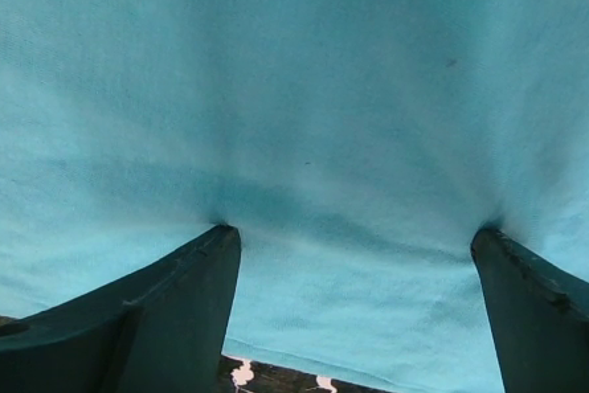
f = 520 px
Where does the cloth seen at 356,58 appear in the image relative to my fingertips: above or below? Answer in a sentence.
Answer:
The cloth seen at 356,58 appears above the fingertips in the image.
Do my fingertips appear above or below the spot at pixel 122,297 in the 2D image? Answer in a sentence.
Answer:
In the 2D image, the fingertips are above the spot at pixel 122,297.
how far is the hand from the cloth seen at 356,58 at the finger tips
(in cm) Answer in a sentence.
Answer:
The cloth seen at 356,58 is located 5.7 centimeters from the end effector's fingertips.
